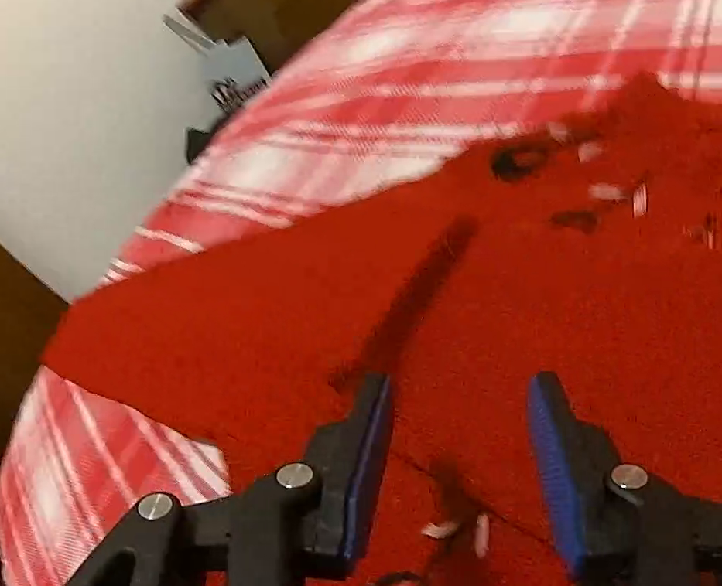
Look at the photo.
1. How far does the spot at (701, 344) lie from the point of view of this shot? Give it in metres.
Roughly 0.103 m
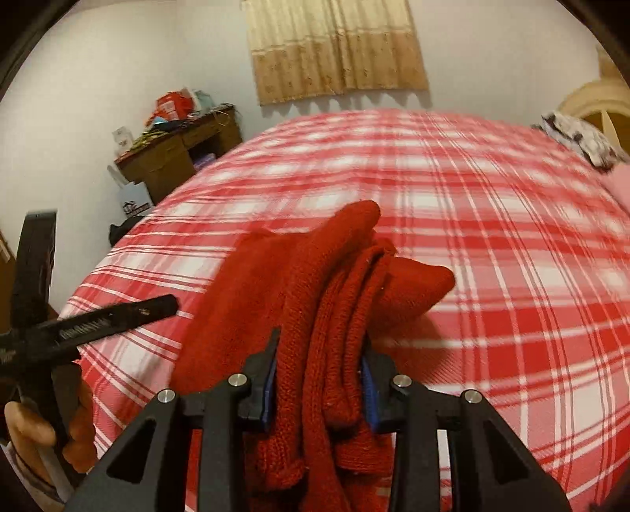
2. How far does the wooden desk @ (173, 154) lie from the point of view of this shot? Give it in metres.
Roughly 1.434 m
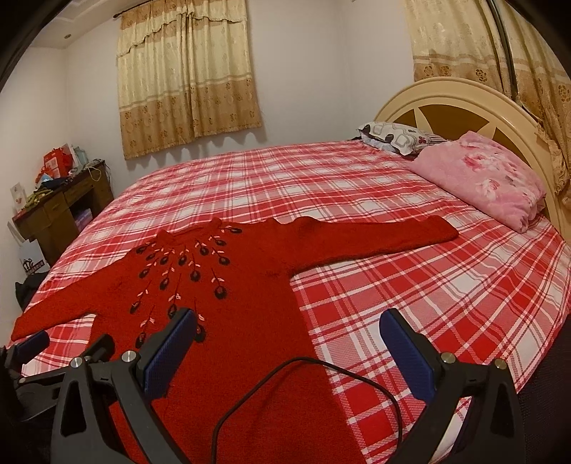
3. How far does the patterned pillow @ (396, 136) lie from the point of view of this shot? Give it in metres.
Roughly 1.011 m
